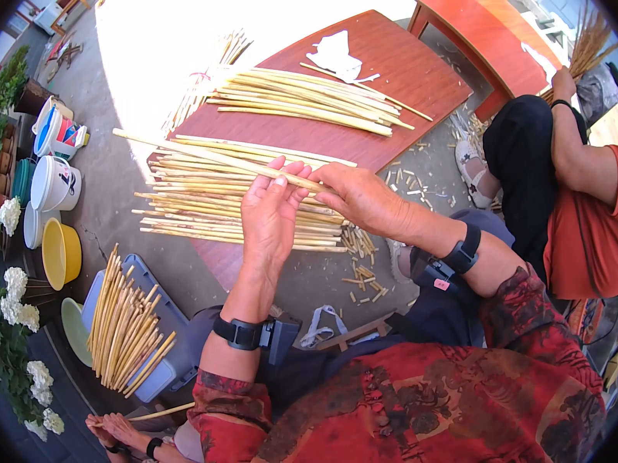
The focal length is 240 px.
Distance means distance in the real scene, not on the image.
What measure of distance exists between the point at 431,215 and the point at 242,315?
10.00 inches

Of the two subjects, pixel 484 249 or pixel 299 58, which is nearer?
pixel 484 249

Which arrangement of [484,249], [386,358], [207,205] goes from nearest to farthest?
[484,249]
[386,358]
[207,205]

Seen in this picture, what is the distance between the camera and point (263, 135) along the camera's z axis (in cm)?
52.8

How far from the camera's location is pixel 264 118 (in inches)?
20.76

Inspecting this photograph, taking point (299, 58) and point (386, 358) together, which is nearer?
point (386, 358)

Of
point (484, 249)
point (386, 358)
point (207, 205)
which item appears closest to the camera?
point (484, 249)

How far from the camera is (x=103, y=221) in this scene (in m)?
0.781

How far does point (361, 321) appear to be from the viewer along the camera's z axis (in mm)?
699

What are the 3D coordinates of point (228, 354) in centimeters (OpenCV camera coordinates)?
(-9.7, 14.9, 24.8)

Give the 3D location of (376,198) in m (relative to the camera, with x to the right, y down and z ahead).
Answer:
(0.075, -0.037, 0.256)

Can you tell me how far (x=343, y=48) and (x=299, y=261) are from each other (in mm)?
647

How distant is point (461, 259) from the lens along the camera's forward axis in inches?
9.60

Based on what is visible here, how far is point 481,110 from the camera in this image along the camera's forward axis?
0.647 metres

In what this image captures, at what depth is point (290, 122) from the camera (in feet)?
1.725

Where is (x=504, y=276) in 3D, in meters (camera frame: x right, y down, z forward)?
(0.251, 0.059, 0.225)

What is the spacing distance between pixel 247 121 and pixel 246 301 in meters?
0.450

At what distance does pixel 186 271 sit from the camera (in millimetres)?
748

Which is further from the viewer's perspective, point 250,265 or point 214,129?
point 214,129

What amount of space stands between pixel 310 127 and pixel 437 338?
0.523 m

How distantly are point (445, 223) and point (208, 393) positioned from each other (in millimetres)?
357

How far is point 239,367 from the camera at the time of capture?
24.6 cm

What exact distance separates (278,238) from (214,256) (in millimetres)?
310
